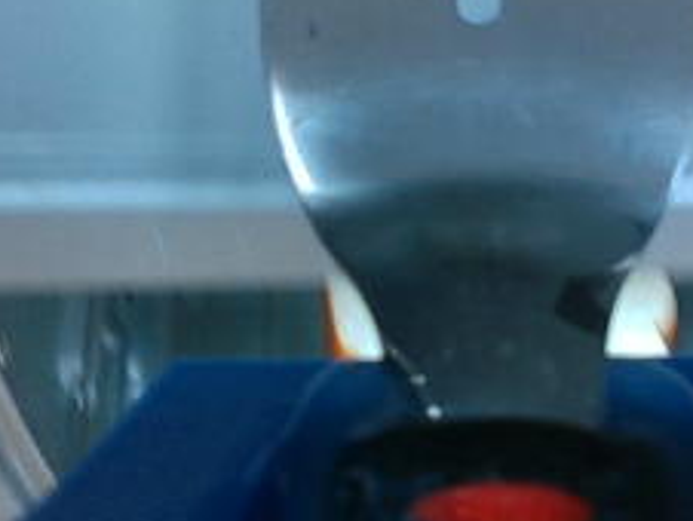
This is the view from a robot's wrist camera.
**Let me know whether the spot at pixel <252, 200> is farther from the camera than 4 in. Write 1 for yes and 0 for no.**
1

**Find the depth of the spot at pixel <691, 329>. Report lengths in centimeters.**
30.0 cm

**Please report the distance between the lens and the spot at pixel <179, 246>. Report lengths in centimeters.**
18.6 cm

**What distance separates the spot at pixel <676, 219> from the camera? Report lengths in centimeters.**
18.3 cm

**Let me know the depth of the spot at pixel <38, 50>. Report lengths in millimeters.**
188 mm

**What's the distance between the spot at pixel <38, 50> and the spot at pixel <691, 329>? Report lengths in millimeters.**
215 mm

